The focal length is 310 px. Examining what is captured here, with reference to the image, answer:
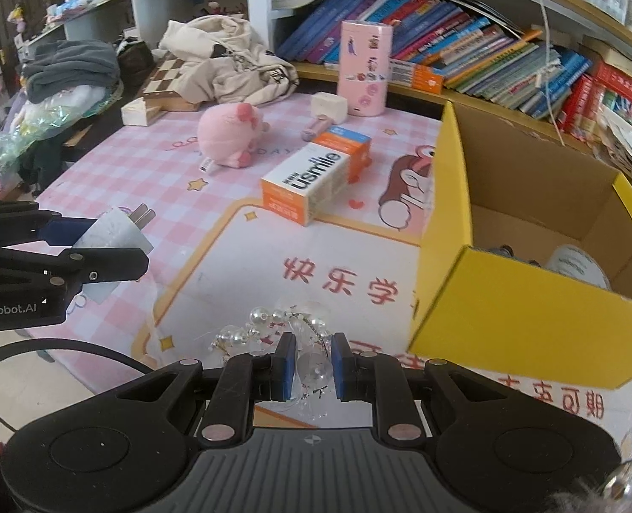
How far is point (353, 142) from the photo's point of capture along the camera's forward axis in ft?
1.179

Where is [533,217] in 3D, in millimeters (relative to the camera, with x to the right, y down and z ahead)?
(273, -51, 330)

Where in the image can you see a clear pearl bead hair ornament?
[292, 323]

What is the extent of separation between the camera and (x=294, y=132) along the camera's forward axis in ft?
1.507

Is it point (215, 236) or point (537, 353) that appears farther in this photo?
point (215, 236)

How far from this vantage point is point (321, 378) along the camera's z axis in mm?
139

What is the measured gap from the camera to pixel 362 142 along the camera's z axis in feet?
1.182

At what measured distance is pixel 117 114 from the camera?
0.515 metres

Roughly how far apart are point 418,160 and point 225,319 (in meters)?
0.330

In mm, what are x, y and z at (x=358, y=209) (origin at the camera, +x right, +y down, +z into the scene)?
(46, -50, 339)

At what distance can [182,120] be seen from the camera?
1.668 feet

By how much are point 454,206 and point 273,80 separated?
1.628 feet

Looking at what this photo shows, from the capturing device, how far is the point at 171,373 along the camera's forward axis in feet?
0.256

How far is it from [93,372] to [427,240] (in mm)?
311

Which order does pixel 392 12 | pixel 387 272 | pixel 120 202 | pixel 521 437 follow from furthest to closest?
pixel 392 12
pixel 120 202
pixel 387 272
pixel 521 437

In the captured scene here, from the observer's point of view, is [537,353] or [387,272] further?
[387,272]

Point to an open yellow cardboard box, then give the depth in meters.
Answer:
(529, 296), 0.151 meters

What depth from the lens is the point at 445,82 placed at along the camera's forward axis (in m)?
0.531

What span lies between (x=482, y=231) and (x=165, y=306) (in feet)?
1.097
